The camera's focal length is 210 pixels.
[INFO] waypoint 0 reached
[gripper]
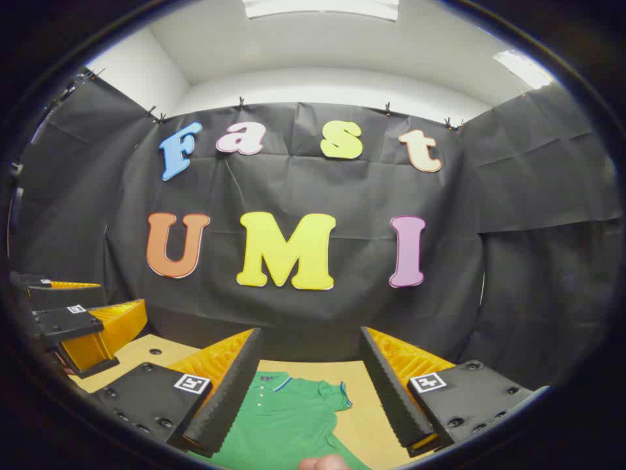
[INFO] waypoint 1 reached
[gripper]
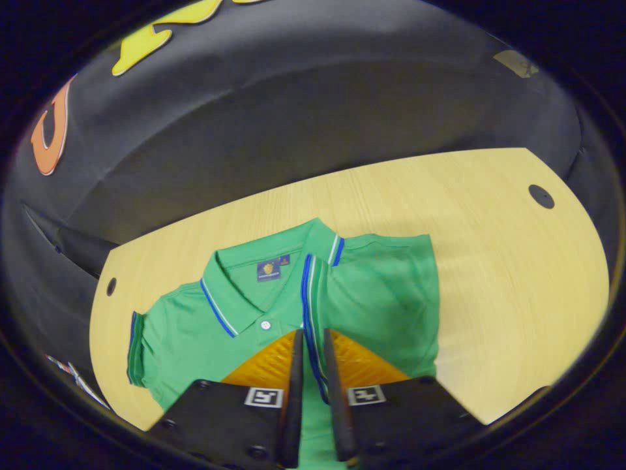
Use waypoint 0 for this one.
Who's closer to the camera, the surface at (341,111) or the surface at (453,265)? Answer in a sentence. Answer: It looks like the surface at (453,265) is nearer.
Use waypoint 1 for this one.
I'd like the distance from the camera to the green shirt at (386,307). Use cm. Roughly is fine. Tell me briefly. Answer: Close to 16 centimetres.
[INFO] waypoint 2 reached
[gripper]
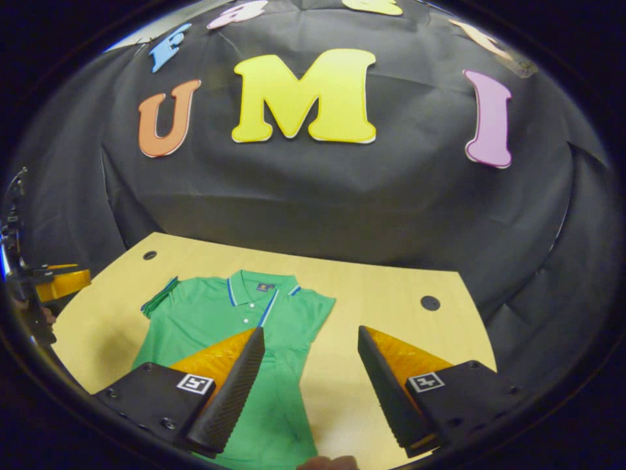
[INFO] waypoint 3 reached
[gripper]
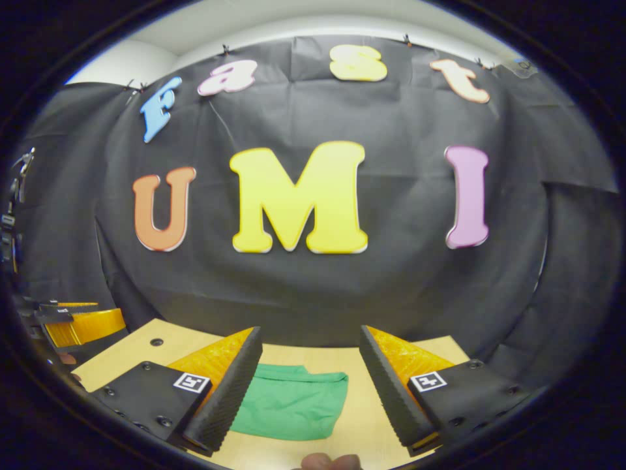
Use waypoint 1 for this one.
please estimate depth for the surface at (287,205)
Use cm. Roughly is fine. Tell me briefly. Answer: 29 centimetres or so.
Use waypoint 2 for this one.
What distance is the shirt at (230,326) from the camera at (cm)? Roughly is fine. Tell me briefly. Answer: Close to 36 centimetres.
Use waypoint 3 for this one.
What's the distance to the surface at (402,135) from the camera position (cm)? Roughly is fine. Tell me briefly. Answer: 47 centimetres.
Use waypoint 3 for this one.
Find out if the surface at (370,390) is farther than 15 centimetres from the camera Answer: Yes
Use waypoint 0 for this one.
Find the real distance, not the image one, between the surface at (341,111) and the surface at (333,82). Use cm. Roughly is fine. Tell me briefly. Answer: About 43 centimetres, straight-line.
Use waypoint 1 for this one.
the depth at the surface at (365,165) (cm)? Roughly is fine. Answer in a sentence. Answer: I'd say 30 centimetres.
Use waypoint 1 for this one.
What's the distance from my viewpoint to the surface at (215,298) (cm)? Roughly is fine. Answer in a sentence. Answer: The surface at (215,298) sits about 21 centimetres away.
